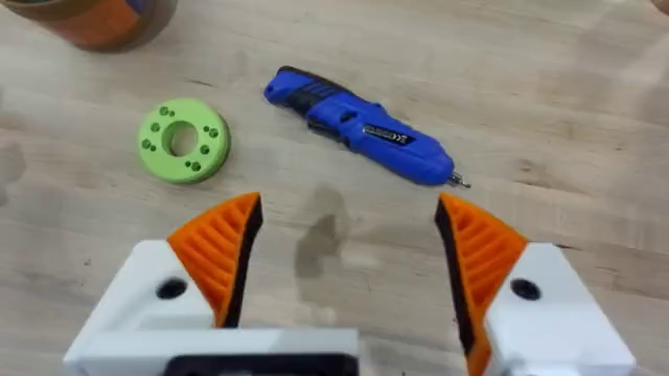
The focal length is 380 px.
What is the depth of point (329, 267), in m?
0.408
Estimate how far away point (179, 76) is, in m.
0.397
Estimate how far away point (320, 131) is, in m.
0.386
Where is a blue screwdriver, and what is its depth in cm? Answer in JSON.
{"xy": [360, 127], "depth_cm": 35.5}
